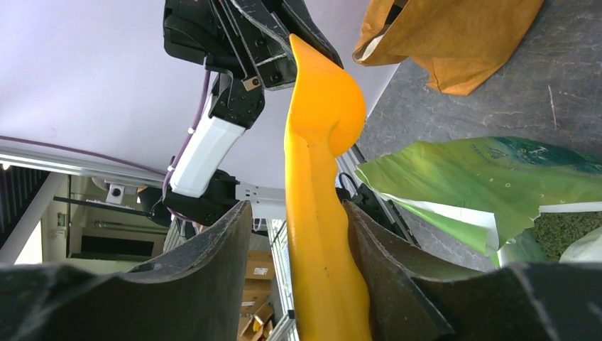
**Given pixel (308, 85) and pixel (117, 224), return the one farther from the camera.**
pixel (117, 224)

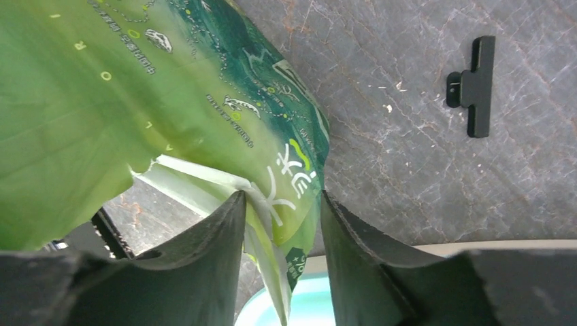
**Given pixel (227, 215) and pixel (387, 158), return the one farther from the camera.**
pixel (387, 158)

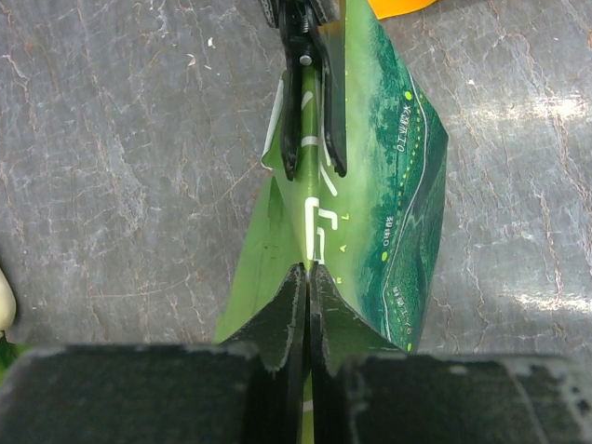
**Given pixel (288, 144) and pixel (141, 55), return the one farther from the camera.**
pixel (141, 55)

